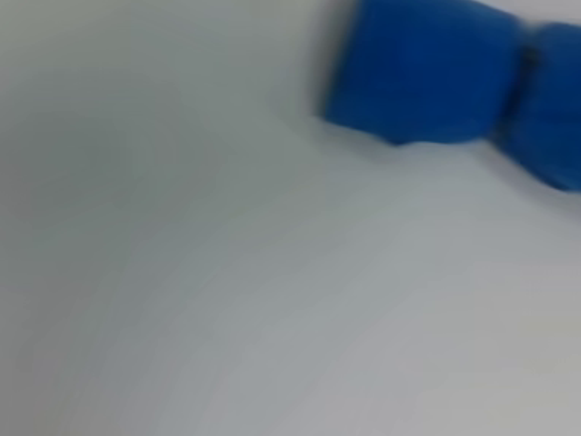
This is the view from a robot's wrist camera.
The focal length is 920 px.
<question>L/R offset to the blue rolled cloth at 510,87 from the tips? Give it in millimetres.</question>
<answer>It comes to 115 millimetres right.</answer>
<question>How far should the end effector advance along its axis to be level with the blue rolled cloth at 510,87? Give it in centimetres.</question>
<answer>Close to 24.5 centimetres.</answer>
